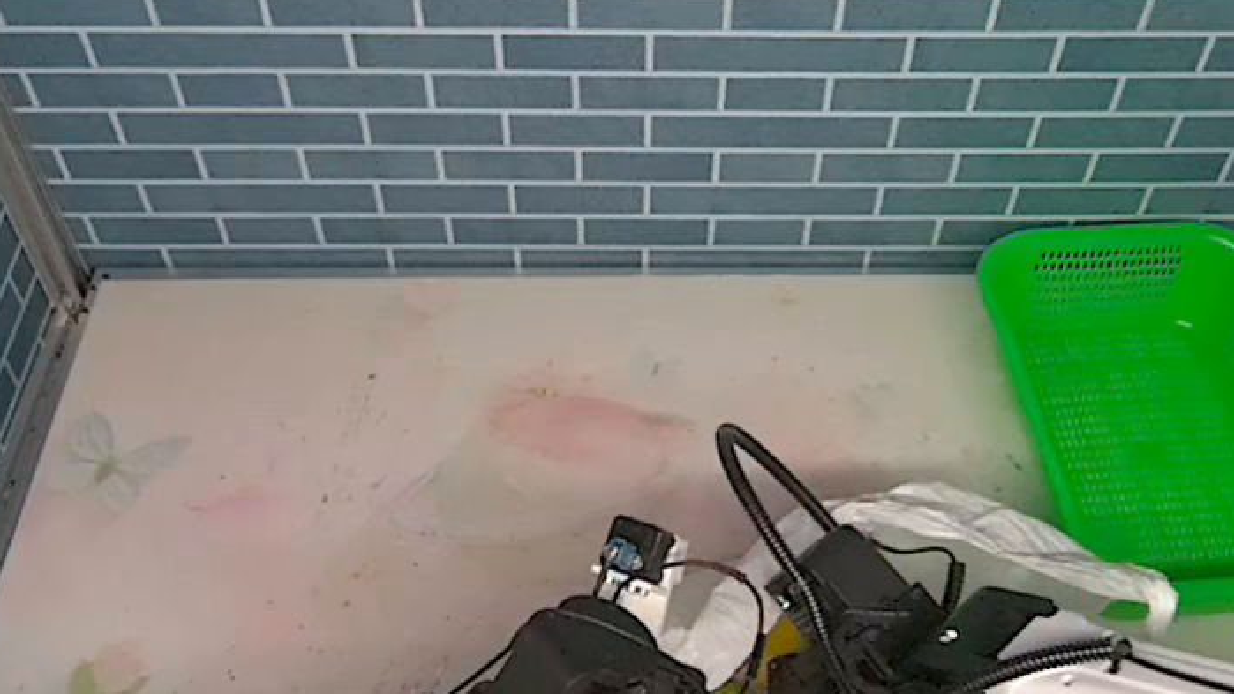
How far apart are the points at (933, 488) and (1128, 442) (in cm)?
32.7
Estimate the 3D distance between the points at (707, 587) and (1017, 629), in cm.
20.8
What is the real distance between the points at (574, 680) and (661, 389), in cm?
58.3
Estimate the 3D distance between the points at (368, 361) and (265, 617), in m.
0.27
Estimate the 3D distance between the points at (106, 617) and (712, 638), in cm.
52.1
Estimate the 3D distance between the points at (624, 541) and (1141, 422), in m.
0.61
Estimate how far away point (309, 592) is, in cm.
102.1
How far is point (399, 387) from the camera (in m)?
1.16
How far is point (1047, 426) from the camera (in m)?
1.02
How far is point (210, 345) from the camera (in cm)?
119.3
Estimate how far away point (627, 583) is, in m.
0.71
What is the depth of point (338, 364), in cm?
117.4
